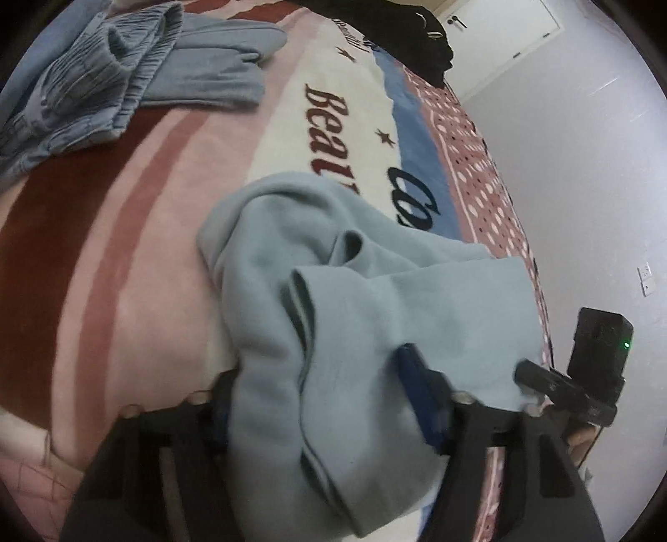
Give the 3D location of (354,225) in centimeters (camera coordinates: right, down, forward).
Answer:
(1.2, -3.0, 13.4)

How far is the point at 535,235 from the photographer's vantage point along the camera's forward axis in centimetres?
131.0

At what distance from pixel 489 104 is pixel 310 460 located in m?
2.784

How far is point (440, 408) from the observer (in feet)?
0.235

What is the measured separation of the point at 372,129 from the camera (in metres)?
0.232

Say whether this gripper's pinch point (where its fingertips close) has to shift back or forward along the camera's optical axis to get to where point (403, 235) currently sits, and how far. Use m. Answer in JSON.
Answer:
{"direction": "forward", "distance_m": 0.026}

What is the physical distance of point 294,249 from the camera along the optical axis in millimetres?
115

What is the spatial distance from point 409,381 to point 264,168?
5.71 inches

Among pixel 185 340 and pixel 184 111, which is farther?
pixel 184 111

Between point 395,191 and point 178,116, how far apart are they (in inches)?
7.30

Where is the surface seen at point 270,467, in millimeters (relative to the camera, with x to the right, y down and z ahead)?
(-23, 71, 76)

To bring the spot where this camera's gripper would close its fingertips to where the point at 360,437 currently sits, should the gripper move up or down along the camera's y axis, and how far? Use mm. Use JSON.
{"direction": "down", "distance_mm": 37}

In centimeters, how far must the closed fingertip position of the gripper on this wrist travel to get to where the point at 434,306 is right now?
6.4

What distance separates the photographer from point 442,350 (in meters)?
0.136

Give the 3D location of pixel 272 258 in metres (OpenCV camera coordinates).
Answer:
(-0.025, -0.010, 0.107)

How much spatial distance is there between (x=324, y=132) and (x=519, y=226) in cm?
47.3

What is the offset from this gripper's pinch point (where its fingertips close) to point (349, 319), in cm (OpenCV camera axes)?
(0.8, -1.8, -2.0)

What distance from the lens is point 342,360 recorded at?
10.6 cm

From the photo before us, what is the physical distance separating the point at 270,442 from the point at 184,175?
0.452 ft

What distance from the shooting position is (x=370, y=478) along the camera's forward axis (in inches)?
3.67

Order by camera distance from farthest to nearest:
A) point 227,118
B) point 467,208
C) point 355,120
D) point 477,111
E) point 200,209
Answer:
point 477,111 → point 467,208 → point 355,120 → point 227,118 → point 200,209

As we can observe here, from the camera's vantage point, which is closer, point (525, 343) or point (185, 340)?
point (185, 340)

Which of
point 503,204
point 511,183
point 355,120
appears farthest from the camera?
point 511,183

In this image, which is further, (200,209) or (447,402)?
(200,209)

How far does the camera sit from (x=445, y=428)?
65mm

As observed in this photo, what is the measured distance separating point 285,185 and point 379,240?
0.064 m

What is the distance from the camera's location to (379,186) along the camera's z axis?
0.662ft
